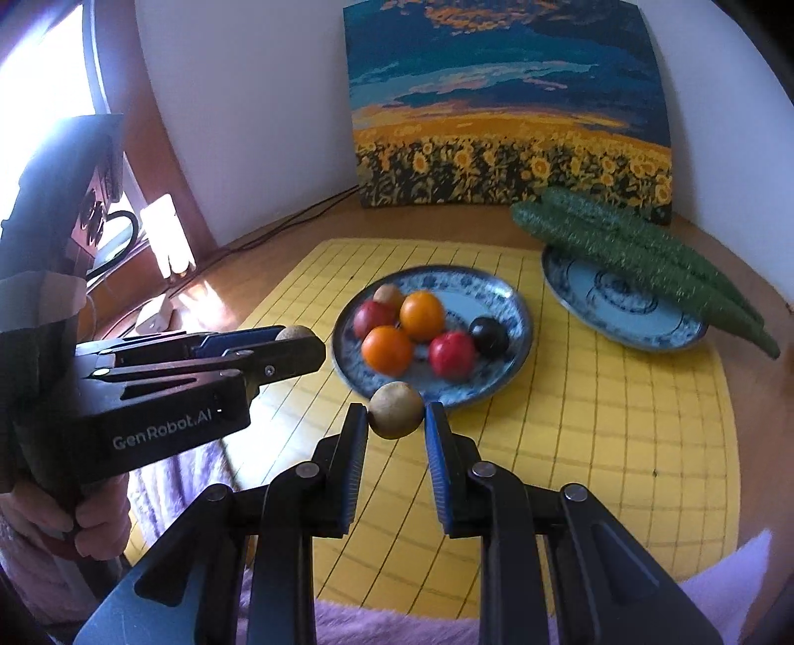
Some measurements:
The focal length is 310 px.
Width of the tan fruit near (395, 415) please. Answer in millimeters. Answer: Something like 23 mm.
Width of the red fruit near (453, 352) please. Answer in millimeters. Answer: Something like 28 mm.
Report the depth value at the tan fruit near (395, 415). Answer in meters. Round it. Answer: The tan fruit near (395, 415) sits about 0.11 m away.
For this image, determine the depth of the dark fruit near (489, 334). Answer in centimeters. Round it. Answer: It's about 19 cm away.
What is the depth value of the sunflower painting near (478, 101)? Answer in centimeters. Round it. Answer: Close to 32 cm.
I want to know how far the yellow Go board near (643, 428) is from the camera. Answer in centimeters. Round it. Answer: Its depth is about 14 cm.
